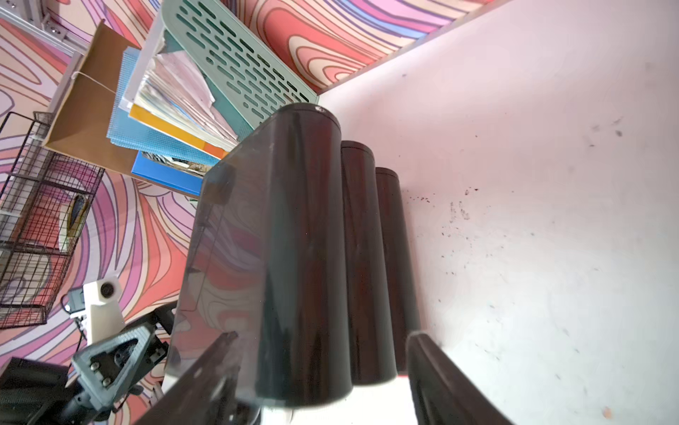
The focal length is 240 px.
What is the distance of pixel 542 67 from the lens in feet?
0.81

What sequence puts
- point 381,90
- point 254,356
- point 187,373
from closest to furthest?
point 187,373, point 254,356, point 381,90

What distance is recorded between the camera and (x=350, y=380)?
14.6cm

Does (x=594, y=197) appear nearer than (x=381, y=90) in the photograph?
Yes

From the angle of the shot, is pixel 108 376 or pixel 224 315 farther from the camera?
pixel 108 376

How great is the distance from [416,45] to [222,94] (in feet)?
1.05

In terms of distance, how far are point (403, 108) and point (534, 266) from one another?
247mm

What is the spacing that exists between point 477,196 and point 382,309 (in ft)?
0.53

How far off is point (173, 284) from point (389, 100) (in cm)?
73.8

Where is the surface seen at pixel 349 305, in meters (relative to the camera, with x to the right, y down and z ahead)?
(0.016, 0.065, 0.176)

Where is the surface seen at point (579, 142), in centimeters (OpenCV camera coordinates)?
(22.4, -5.8, 21.2)

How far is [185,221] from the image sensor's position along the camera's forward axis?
0.73 m

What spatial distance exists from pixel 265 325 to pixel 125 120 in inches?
16.90

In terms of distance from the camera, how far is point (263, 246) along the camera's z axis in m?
0.17

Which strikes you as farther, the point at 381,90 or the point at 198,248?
the point at 381,90

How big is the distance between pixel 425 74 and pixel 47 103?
78.8 cm

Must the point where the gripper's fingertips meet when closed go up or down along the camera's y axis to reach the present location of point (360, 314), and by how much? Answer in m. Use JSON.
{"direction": "down", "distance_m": 0.020}

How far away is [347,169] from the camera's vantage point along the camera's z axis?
8.23 inches

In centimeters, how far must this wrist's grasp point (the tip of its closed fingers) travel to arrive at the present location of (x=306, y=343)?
4.9

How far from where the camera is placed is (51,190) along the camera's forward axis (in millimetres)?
508

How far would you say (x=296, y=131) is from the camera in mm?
183

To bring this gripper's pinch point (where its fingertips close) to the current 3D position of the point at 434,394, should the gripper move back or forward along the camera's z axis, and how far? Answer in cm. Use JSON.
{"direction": "back", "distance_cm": 2.2}

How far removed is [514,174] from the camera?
237 millimetres

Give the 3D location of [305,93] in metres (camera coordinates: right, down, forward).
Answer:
(-0.049, -0.229, 0.494)

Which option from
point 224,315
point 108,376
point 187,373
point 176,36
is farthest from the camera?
point 176,36

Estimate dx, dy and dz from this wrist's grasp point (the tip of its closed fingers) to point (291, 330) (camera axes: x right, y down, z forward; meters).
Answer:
(-0.022, 0.014, 0.045)

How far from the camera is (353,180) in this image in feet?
0.68
